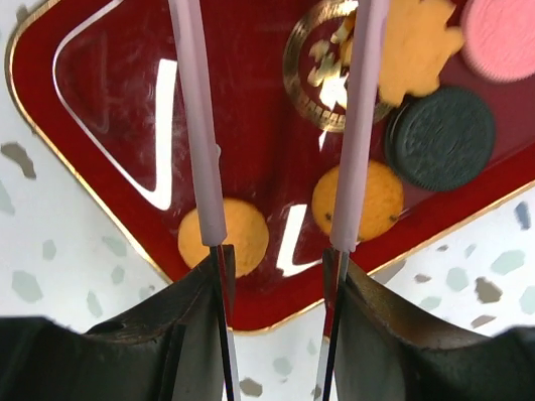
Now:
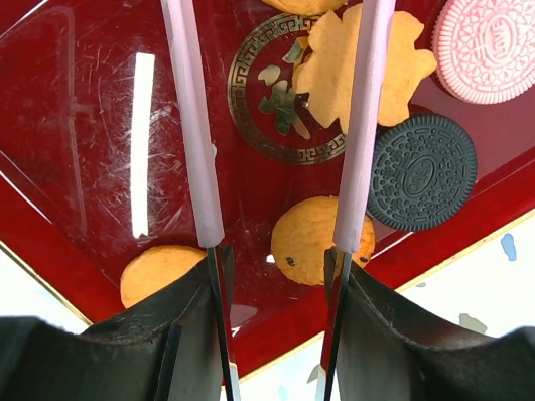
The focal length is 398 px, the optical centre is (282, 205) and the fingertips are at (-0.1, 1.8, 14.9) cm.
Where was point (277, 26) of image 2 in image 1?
[328, 8]
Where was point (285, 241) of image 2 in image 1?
[324, 199]
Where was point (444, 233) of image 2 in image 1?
[465, 194]
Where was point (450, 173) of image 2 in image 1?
[472, 141]
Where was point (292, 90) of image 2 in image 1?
[338, 63]
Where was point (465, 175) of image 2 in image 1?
[485, 144]
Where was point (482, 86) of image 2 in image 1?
[502, 63]
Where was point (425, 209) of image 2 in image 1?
[450, 171]
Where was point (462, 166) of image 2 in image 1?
[483, 136]
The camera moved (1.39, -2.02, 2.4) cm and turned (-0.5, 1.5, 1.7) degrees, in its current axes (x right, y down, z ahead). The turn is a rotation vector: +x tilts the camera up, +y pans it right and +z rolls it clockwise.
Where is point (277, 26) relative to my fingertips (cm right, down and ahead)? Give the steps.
Match in image 1: (328, 8)
Lens distortion: small
With the camera's turn undone = (328, 8) rotated by (0.5, -1.5, -1.7) degrees = (312, 3)
Disparity in x = 312 - 277 = 35 px
Pixels from centre = 312 - 282 = 30 px
Depth = (focal length * move right - pixels from centre * move ahead) / disparity = (398 * 1.39 - 30 * 2.4) / 35 = (553.22 - 72) / 35 = 481.22 / 35 = 13.7 cm
Right of the camera = (x - centre x) * depth / focal length = (277 - 282) * 13.7 / 398 = -0.2 cm
Down from the camera = (y - centre y) * depth / focal length = (26 - 205) * 13.7 / 398 = -6.2 cm
From the fingertips = (right, down, depth) - fingertips = (-0.2, -6.2, 13.7) - (-0.1, 1.8, 14.9) = (-0.1, -8.0, -1.2) cm
If I closed now, would that point be between the fingertips? no
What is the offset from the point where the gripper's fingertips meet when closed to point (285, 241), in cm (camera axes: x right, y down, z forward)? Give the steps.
Match in image 1: (324, 199)
Lens distortion: small
With the camera's turn undone = (324, 199) rotated by (0.5, -1.5, -1.7) degrees = (313, 194)
Disparity in y = 194 - 241 = -47 px
Pixels from centre = 194 - 205 = -11 px
Depth = (focal length * move down - pixels from centre * move ahead) / disparity = (398 * (-2.02) - (-11) * 2.4) / (-47) = (-803.96 - (-26.4)) / (-47) = -777.56 / (-47) = 16.5 cm
Right of the camera = (x - centre x) * depth / focal length = (285 - 282) * 16.5 / 398 = 0.1 cm
Down from the camera = (y - centre y) * depth / focal length = (241 - 205) * 16.5 / 398 = 1.5 cm
From the fingertips = (right, down, depth) - fingertips = (0.1, 1.5, 16.5) - (-0.1, 1.8, 14.9) = (0.2, -0.3, 1.6) cm
If I closed now, would that point be between the fingertips? maybe
